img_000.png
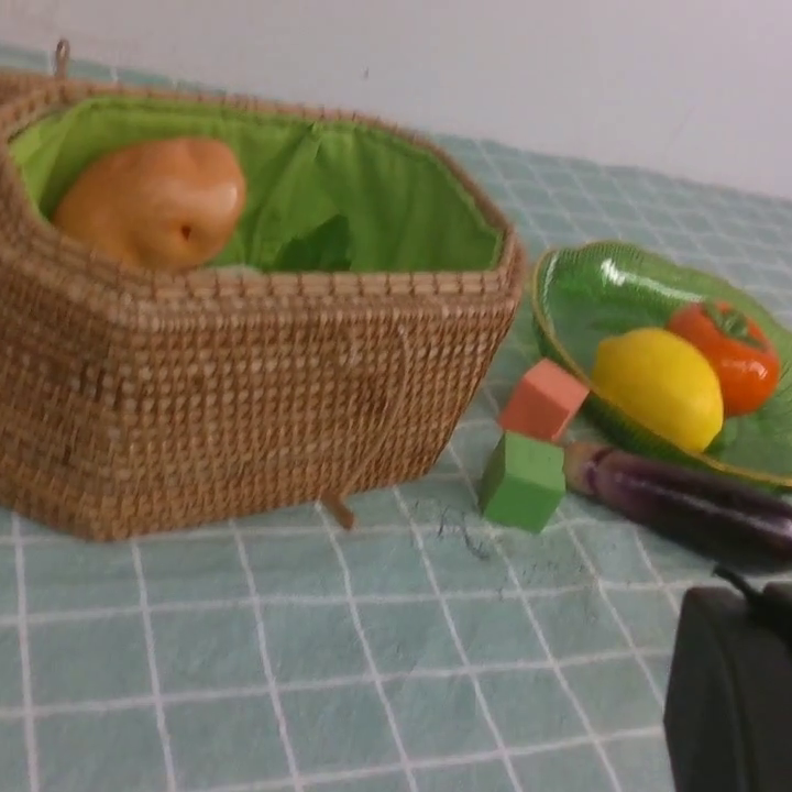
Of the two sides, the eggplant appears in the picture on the right.
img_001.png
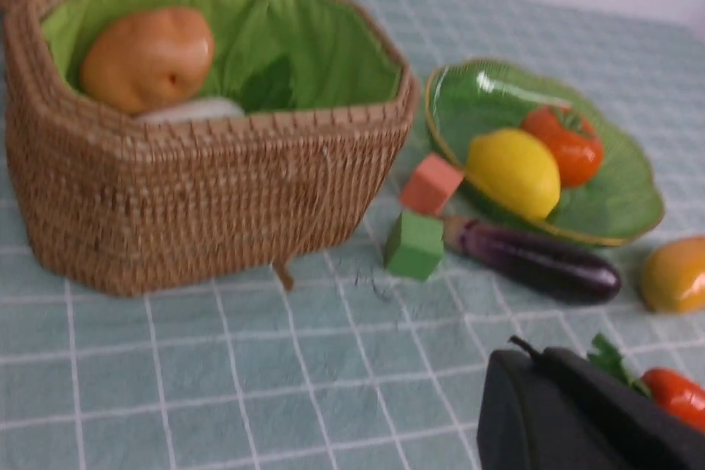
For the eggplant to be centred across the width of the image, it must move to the left.
